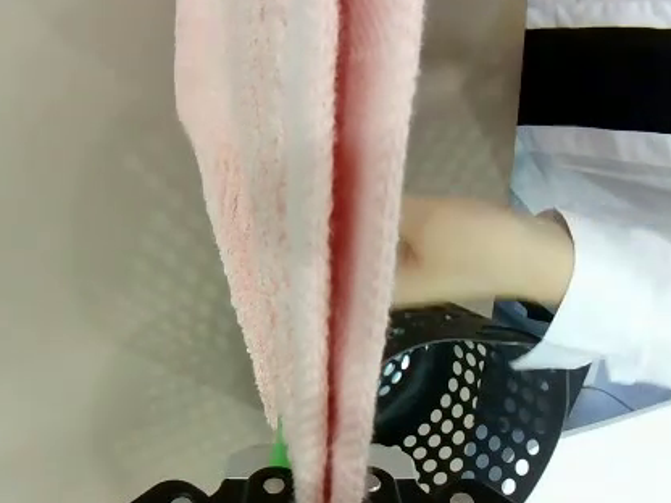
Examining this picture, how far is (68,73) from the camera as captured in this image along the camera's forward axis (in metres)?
0.433

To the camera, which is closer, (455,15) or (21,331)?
(21,331)

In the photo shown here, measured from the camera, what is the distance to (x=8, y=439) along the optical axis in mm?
497

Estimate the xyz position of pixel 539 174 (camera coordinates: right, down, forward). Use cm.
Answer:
(21.4, -8.0, 58.2)

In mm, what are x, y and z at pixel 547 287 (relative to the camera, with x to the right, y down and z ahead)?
(130, 22, 340)

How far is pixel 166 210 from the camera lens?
1.621 ft

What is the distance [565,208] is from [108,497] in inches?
22.42

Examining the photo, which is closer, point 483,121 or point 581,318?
point 581,318

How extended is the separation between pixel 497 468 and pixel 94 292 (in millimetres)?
413

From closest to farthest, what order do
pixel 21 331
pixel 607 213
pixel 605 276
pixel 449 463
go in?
pixel 605 276 → pixel 21 331 → pixel 607 213 → pixel 449 463

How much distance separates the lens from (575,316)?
0.347 metres

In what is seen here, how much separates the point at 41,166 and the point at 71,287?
11.2 cm

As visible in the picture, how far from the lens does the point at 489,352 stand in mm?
565

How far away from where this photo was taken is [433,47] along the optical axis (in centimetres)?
53.6

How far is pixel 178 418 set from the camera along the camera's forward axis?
55.3 cm

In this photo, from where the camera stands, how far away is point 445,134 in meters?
0.565

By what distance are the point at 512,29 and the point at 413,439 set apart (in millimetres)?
447

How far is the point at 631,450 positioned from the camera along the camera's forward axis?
864mm

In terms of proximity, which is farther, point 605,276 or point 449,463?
point 449,463

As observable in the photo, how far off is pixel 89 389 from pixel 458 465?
1.231ft

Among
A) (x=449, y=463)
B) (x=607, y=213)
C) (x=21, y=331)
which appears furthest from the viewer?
(x=449, y=463)

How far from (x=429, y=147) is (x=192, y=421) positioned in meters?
0.363

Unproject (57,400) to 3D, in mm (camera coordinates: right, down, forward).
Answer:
(-268, 145, 505)
